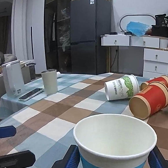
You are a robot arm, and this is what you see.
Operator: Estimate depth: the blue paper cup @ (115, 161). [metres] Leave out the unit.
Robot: 0.08
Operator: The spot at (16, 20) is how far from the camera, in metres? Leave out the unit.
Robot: 3.12
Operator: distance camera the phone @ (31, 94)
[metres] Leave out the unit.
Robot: 0.92
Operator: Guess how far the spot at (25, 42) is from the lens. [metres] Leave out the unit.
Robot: 3.74
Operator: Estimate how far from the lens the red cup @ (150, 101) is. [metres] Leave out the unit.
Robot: 0.26
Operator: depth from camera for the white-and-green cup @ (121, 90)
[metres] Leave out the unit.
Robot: 0.37
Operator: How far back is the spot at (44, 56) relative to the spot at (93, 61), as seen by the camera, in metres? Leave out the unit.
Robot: 1.23
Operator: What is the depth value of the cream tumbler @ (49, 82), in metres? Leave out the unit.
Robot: 0.80
